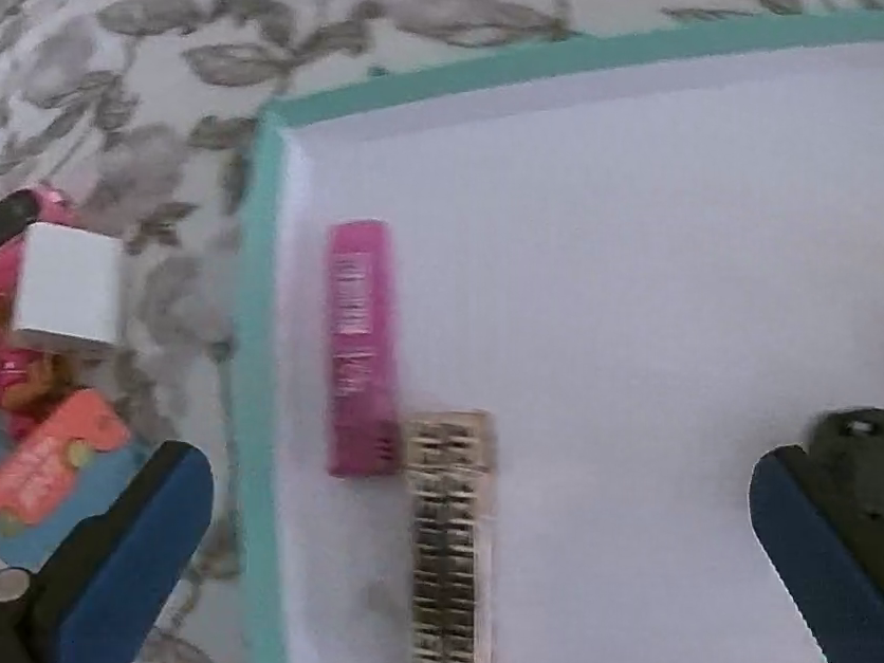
If someone looks at a mirrored copy of this photo, which side, left or right, should they search for the tray at (666, 249)? Format: JSON
Answer: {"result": "left"}
If you cut the picture in two and binned the half with the part of the tray at (666, 249), which half, left or right, did you bin? Format: JSON
Answer: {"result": "right"}
